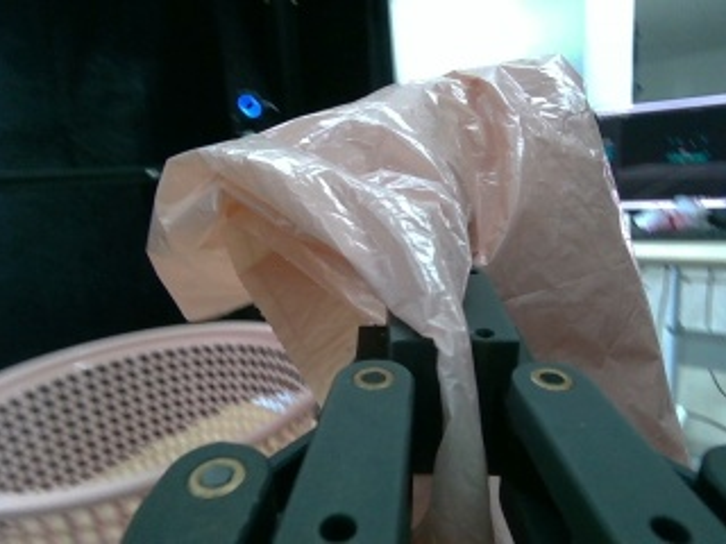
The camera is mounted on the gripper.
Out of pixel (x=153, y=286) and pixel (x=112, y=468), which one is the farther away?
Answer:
pixel (x=153, y=286)
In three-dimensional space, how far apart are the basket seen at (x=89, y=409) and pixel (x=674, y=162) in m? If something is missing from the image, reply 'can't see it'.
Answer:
1.72
